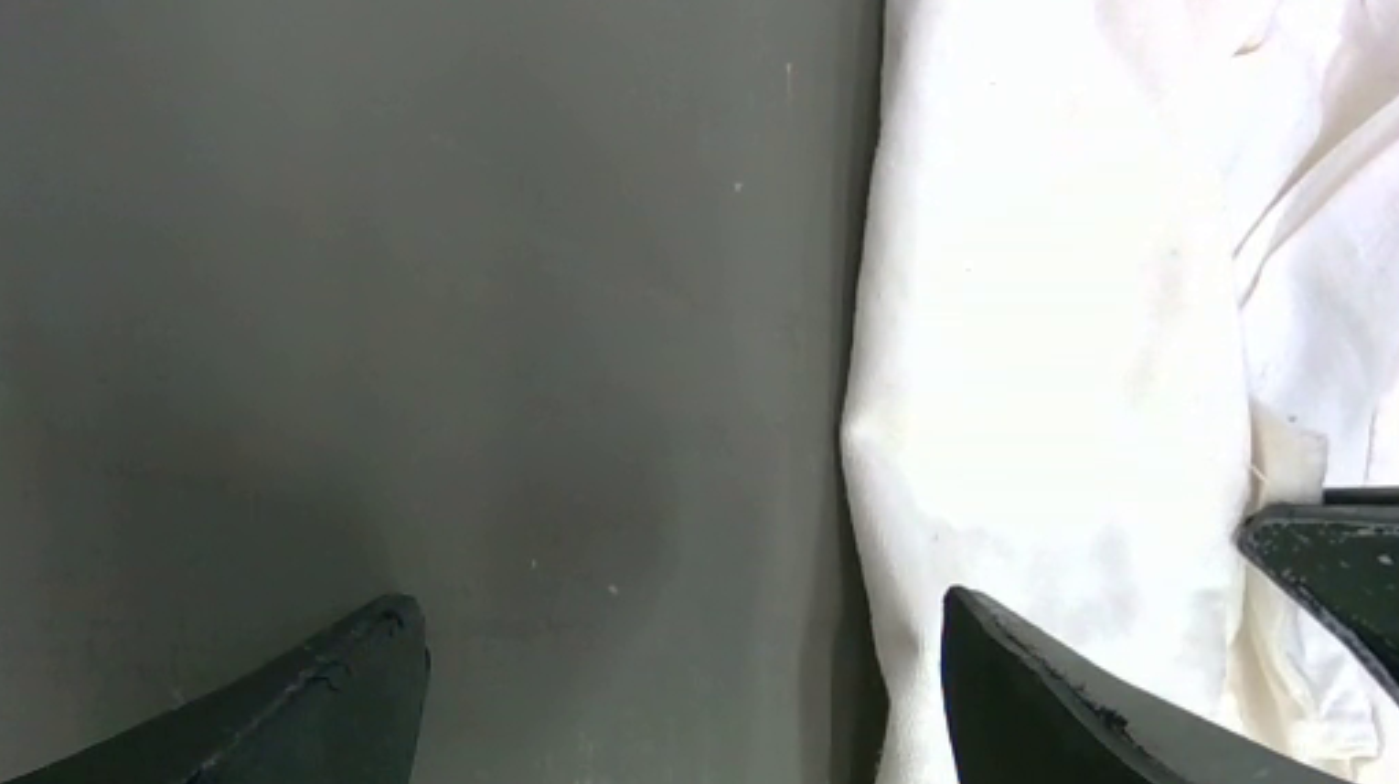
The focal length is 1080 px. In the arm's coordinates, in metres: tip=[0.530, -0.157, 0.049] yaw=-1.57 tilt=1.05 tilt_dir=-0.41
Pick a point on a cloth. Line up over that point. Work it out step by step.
Cloth: at (1183, 248)
Going straight down, the gripper lands at: (591, 609)
Error right in the picture: about 0.118 m
Error up in the picture: about 0.069 m
Picture right, in the arm's axes = (cos(yaw), sin(yaw)) = (cos(-1.57), sin(-1.57)) = (0.001, -1.000)
Picture up, in the arm's axes = (-sin(yaw), cos(yaw)) = (1.000, 0.001)
Move = error right * picture right + error up * picture up = 0.118 * (0.001, -1.000) + 0.069 * (1.000, 0.001) = (0.069, -0.118) m
Target = tip + move = (0.530, -0.157) + (0.069, -0.118) = (0.599, -0.275) m
Length of the move = sqrt(0.069^2 + (-0.118)^2) = 0.137 m
Already lined up (within 0.02 m)? 0.137 >= 0.02, so no
